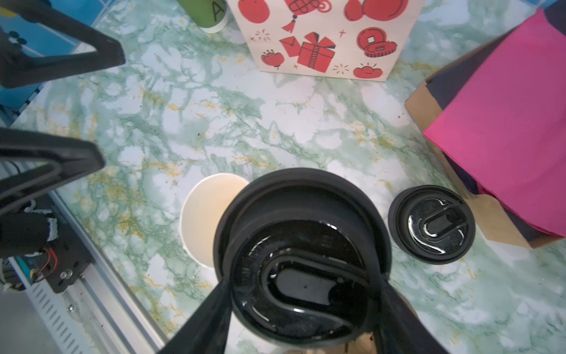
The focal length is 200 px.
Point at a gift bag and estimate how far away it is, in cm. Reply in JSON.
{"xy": [333, 38], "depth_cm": 24.8}
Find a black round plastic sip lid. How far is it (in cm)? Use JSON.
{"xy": [431, 218], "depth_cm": 23.0}
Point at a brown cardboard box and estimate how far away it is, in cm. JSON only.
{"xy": [494, 221], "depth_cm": 23.1}
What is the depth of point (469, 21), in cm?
30.4
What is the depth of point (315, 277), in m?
0.086
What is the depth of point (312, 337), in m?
0.093
